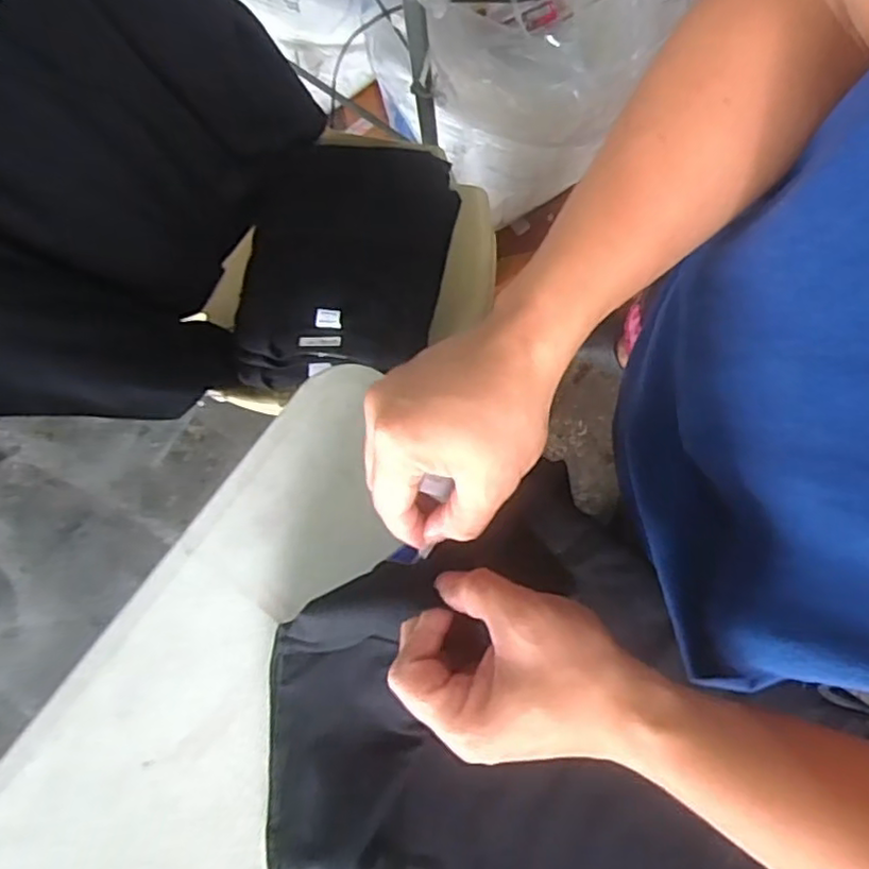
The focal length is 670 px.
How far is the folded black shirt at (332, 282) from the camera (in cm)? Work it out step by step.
Endpoints: (342, 143), (342, 364)
True size: about 26.7 cm
Size in the image = 364 - 143 = 221 px
Depth = focal length * true size / size in the image = 670 * 26.7 / 221 = 80.9 cm
